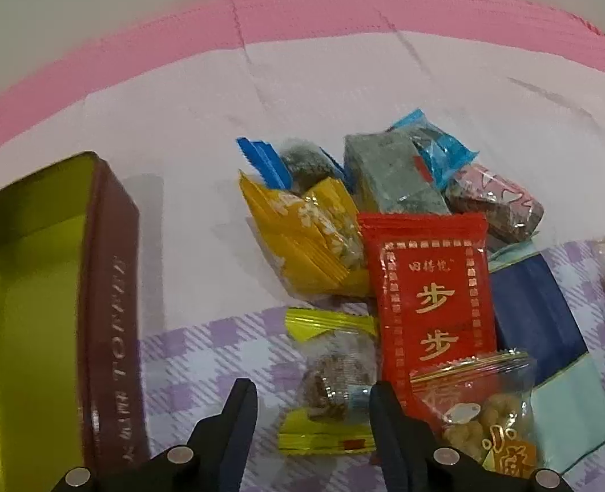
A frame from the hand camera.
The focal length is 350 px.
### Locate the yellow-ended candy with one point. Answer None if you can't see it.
333,384

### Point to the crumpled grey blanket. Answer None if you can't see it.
None

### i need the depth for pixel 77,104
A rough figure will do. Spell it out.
twenty-six centimetres

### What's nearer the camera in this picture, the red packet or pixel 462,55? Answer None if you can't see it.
the red packet

